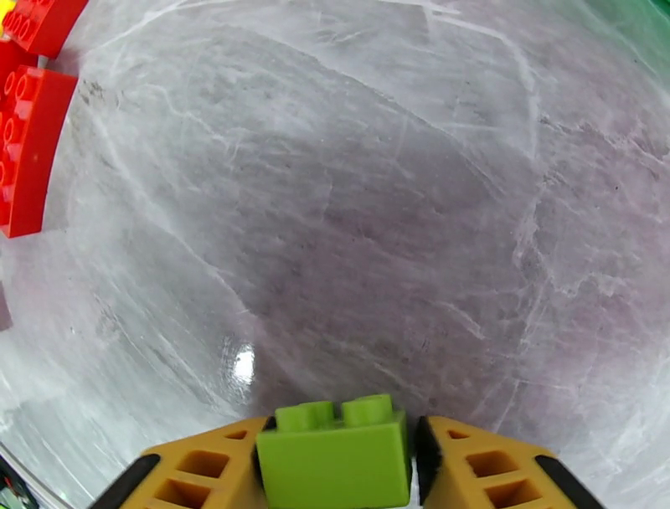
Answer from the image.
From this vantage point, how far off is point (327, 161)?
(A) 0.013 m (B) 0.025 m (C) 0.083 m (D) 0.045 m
C
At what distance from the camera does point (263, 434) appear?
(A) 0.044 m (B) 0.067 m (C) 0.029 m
B
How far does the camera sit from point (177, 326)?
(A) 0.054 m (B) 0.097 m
B
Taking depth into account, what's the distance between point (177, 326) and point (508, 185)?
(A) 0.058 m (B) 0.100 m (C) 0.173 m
B
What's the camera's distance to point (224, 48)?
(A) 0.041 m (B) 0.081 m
B
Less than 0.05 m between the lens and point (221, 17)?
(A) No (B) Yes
A
